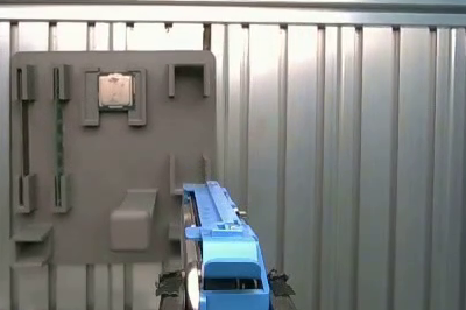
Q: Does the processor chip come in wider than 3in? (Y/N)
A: N
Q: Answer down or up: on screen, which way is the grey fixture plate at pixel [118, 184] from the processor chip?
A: down
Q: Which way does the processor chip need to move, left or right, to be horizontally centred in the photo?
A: right
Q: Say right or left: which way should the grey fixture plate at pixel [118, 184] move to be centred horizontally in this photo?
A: right
